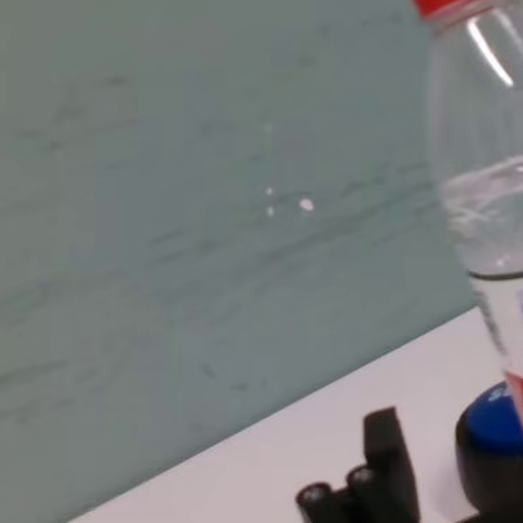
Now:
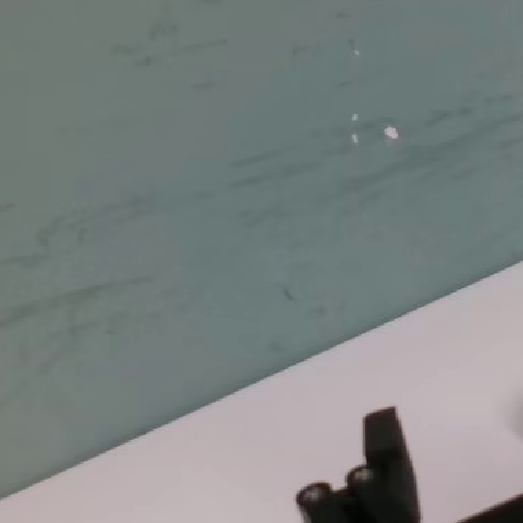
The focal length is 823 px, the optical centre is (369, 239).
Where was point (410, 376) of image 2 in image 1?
[332, 452]
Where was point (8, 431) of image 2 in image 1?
out of view
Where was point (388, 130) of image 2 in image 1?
[304, 202]
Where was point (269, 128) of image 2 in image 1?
[180, 206]
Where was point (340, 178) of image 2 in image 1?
[255, 252]
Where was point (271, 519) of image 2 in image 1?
out of view
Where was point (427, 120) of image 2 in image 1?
[340, 191]
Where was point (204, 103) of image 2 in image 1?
[113, 184]
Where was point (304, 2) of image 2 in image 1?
[213, 81]
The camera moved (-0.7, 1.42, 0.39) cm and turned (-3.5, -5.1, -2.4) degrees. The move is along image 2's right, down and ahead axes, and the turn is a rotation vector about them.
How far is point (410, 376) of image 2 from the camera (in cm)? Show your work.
Match in image 1: (332, 452)
Lens distortion: small
Without the rotation = (332, 452) rotated by (3.5, 5.1, 2.4) degrees = (398, 399)
Parallax in y = 399 - 376 = 23 px
Pixels from centre = 399 - 239 = 160 px
Depth = (focal length × move down - pixels from centre × move ahead) / parallax = (823 × 1.42 - 160 × 0.39) / 23 = (1168.66 - 62.4) / 23 = 1106.26 / 23 = 48.1 cm
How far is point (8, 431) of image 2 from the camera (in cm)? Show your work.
Match in image 1: out of view, so can't triangulate
Depth by eye ≈ 50.0 cm
